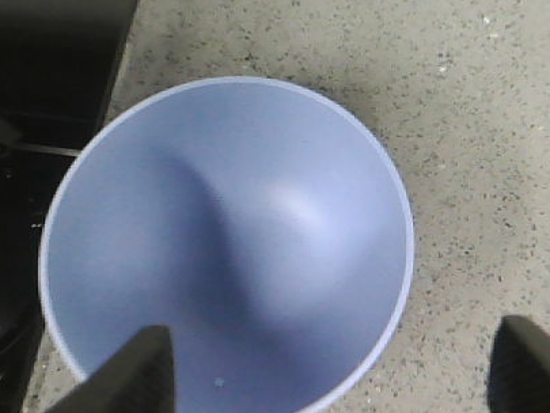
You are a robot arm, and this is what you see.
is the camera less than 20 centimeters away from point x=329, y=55 no
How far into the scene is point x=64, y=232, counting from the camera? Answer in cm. Its depth is about 29.8 centimeters.
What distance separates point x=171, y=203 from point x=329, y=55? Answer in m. Roughly 0.125 meters.
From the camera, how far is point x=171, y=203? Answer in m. I'd estimate 0.338 meters.
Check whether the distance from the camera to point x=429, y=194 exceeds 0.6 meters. no
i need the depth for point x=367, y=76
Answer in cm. Looks like 37.1 centimeters.
